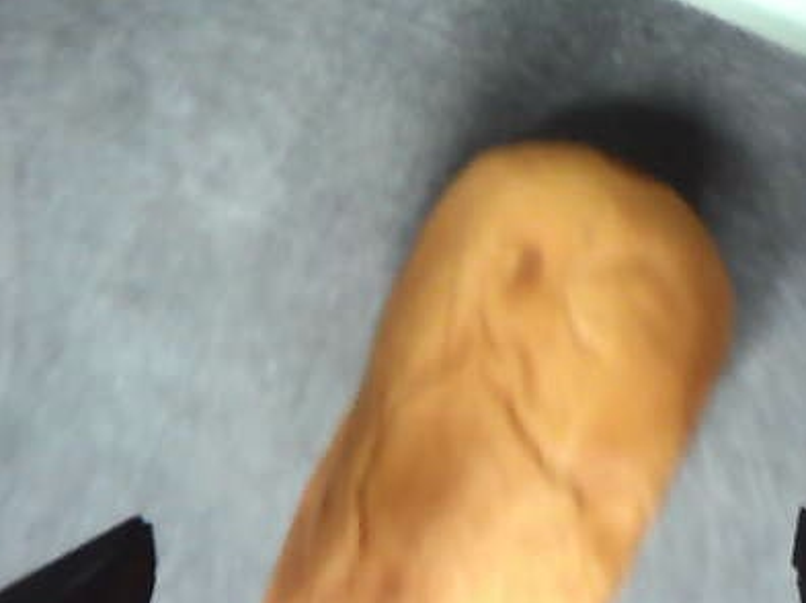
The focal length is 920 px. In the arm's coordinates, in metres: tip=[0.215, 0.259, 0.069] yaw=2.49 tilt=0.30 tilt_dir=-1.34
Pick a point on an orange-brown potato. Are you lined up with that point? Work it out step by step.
Orange-brown potato: at (503, 433)
Where the gripper would land: (481, 545)
Error right in the image ~ 0.003 m
Error up in the image ~ 0.017 m
Image right, in the arm's axes = (cos(yaw), sin(yaw)) = (cos(2.49), sin(2.49)) = (-0.795, 0.606)
Image up, in the arm's axes = (-sin(yaw), cos(yaw)) = (-0.606, -0.795)
Move = error right * image right + error up * image up = 0.003 * (-0.795, 0.606) + 0.017 * (-0.606, -0.795) = (-0.013, -0.012) m
New position = tip + move = (0.215, 0.259) + (-0.013, -0.012) = (0.202, 0.247) m
Distance to move = sqrt((-0.013)**2 + (-0.012)**2) = 0.018 m
Lined up (within 0.02 m)? 0.018 < 0.02, so yes
